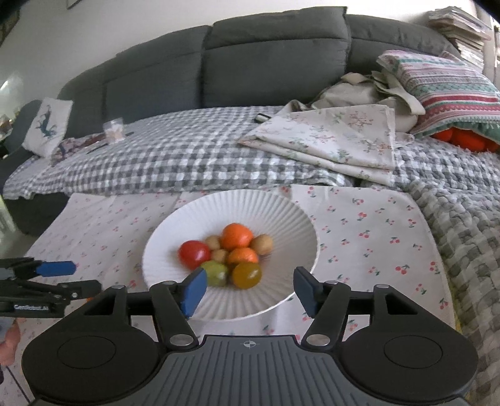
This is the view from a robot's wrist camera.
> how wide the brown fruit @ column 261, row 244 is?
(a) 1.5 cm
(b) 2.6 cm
(b) 2.6 cm
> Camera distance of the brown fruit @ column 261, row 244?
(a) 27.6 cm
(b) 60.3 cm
(a) 27.6 cm
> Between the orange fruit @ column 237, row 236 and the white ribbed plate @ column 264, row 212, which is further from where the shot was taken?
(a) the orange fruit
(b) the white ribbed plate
(b) the white ribbed plate
